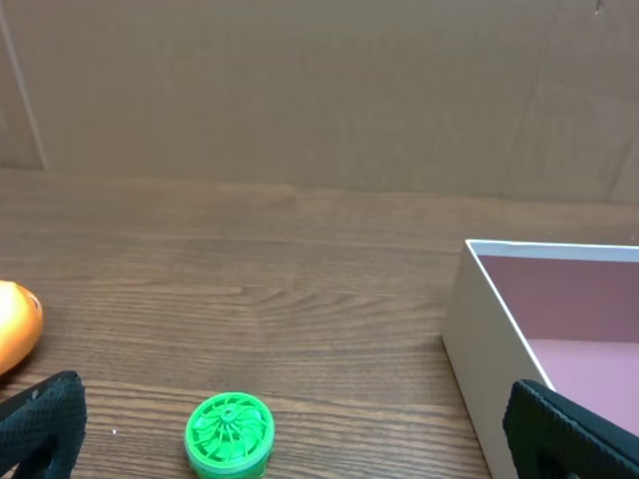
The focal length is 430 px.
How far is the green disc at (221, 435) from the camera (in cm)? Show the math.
Actual size: about 4.9 cm
Edge pixels: (185, 435), (273, 435)
Size in the image = 273 - 185 = 88 px
Depth = focal length * actual size / size in the image = 430 * 4.9 / 88 = 23.9 cm
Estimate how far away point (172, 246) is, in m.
0.460
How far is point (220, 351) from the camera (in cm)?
33.0
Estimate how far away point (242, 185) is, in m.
0.604
